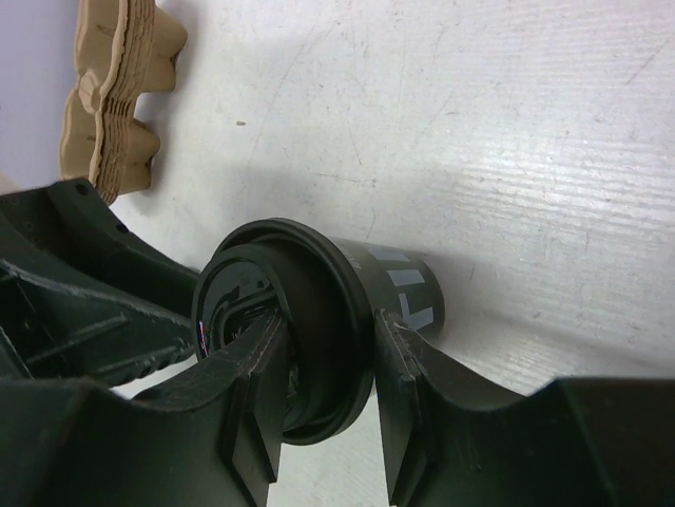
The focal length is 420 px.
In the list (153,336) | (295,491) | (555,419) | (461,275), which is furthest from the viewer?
(295,491)

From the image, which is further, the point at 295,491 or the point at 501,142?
the point at 295,491

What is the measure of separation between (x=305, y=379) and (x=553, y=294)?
0.12 meters

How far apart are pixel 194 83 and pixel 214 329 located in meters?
0.30

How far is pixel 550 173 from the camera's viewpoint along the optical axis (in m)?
0.18

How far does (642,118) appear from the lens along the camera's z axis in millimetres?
162

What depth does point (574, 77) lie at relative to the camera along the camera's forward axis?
0.18 metres

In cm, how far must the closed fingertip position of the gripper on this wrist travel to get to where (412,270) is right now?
6.6

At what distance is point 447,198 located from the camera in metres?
0.22

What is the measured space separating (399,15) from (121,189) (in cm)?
31.9

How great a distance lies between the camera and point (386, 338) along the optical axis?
0.12 m

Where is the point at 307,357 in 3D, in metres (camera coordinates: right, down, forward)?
(-0.009, 0.033, 0.130)

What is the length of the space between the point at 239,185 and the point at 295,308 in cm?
22.8

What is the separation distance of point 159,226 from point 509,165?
13.99 inches

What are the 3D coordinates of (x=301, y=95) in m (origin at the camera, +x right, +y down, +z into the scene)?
(-0.024, -0.109, 0.289)

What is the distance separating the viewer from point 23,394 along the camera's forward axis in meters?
0.03

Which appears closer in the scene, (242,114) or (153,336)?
(153,336)

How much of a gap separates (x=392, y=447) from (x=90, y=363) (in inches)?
6.49

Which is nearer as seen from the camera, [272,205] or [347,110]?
[347,110]

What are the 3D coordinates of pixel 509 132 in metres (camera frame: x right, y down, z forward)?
(0.083, -0.057, 0.196)

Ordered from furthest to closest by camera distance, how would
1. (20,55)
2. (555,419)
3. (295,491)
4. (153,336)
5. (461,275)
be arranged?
(20,55) > (295,491) > (461,275) > (153,336) > (555,419)

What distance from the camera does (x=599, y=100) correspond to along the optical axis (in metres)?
0.17

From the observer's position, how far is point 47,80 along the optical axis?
58.4cm

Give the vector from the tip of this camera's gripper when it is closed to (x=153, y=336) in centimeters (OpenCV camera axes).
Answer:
(-8.1, 2.0, 4.1)

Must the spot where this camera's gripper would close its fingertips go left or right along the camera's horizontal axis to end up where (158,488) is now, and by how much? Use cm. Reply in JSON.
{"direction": "left", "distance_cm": 1.7}

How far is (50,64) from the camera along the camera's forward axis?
0.58 m

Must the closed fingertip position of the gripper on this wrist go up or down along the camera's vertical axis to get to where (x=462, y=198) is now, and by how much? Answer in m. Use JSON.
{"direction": "up", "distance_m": 0.046}
